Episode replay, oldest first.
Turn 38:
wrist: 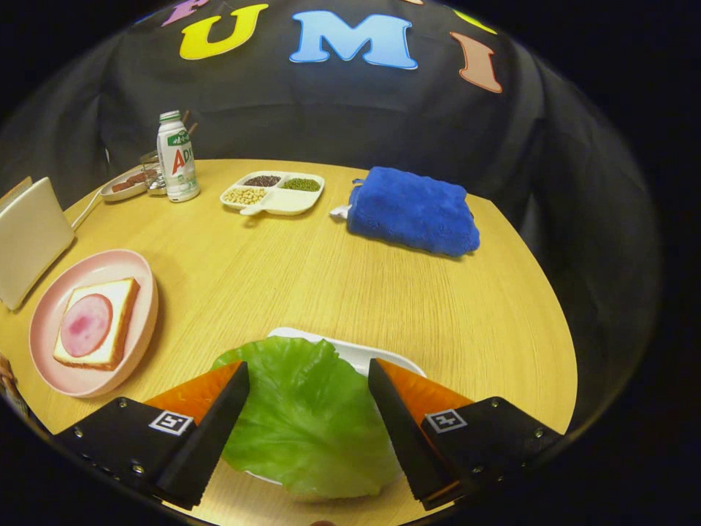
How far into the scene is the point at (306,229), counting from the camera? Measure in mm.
136 mm.
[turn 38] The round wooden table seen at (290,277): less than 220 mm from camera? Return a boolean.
True
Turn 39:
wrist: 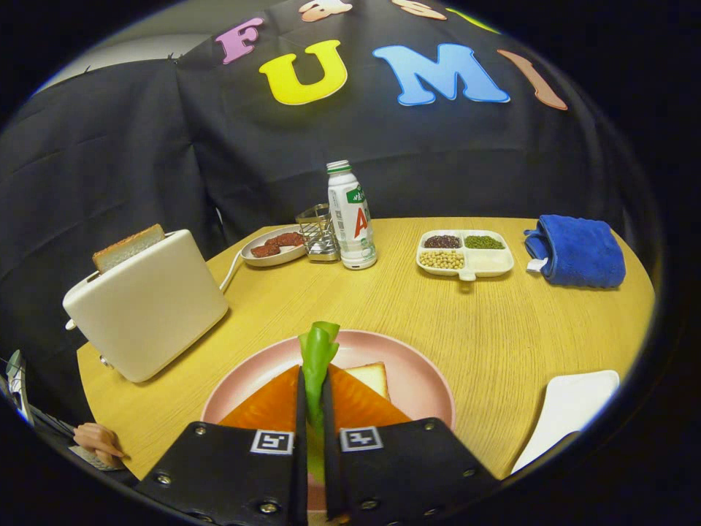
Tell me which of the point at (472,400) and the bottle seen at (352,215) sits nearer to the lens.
The point at (472,400).
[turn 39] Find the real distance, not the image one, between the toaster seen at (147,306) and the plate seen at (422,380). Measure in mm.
138 mm.
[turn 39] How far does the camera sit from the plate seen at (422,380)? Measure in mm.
75 mm.
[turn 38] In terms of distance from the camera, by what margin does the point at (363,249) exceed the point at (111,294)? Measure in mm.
61 mm.
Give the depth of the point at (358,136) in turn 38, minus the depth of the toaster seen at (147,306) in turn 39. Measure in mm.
146 mm.
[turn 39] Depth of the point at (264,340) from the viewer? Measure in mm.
121 mm.
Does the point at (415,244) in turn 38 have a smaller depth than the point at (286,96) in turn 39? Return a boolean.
True
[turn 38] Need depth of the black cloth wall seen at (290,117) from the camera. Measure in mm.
223 mm.
